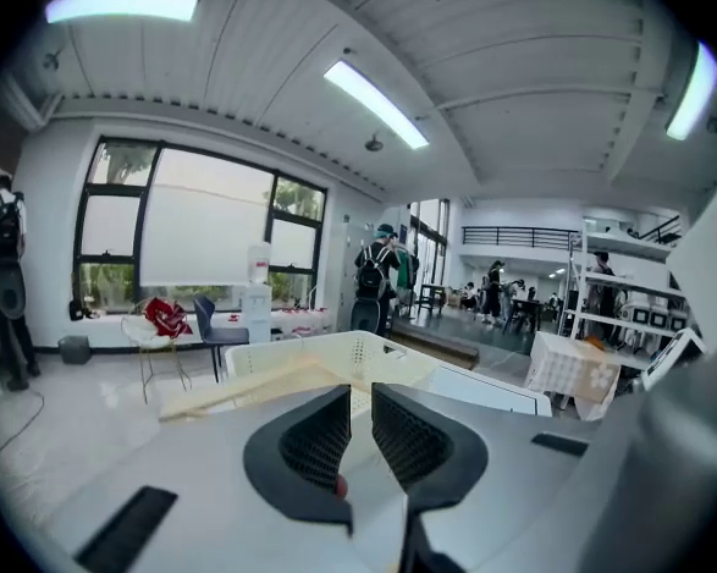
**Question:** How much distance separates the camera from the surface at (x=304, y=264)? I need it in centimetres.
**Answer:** about 310cm

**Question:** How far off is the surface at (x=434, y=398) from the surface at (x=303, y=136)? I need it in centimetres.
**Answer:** about 307cm

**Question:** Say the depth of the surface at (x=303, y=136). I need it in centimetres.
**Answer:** about 212cm

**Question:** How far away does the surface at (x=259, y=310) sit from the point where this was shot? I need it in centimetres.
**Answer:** about 202cm

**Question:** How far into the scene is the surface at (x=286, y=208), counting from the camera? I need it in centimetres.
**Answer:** about 275cm

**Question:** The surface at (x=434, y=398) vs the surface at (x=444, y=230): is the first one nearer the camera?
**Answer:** yes

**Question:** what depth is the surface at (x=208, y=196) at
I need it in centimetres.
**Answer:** about 195cm

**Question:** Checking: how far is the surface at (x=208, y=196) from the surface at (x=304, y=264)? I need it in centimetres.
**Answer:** about 179cm

